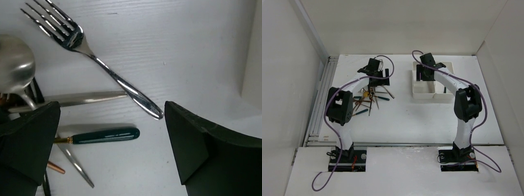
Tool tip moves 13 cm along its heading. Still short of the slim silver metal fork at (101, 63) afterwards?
nope
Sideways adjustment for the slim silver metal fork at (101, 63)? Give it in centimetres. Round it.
1 cm left
